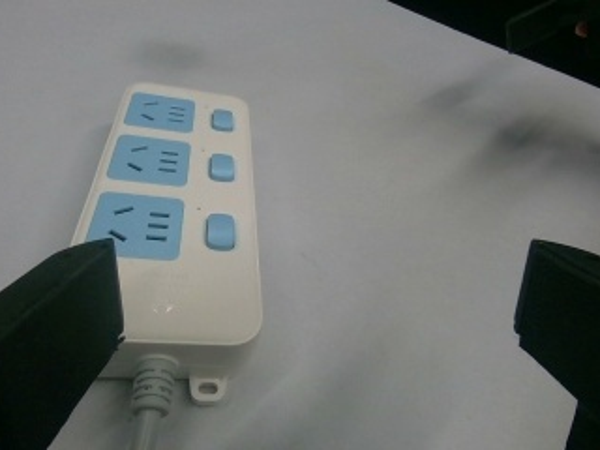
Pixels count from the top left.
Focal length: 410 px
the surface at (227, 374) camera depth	149 mm.
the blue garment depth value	Not in frame.
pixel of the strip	(173, 212)
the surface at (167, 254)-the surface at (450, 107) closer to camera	The surface at (167, 254).
